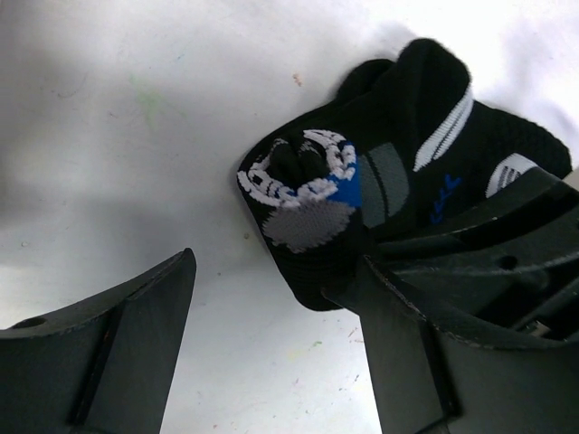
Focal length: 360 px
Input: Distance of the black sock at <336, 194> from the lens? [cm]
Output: 13.6cm
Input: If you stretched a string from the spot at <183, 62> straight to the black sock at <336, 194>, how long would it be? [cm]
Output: 7.5cm
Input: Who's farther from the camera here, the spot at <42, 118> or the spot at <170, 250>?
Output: the spot at <170, 250>
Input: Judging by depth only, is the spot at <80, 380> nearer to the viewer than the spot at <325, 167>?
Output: yes
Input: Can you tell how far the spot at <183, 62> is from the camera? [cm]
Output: 13.0cm
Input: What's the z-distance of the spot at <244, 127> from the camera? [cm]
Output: 15.1cm
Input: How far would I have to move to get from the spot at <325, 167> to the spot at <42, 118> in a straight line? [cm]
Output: 9.9cm
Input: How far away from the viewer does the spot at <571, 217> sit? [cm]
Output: 14.8cm
